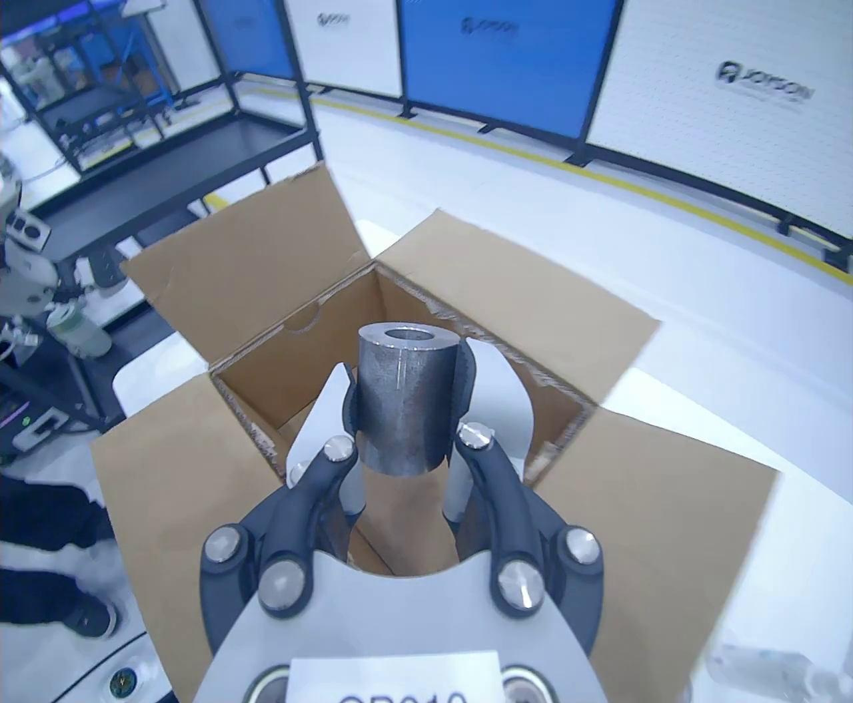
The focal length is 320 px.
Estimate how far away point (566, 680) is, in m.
0.045
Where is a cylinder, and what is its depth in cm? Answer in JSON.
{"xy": [407, 362], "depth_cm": 10.4}
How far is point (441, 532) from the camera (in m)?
0.353
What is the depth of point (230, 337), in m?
0.328
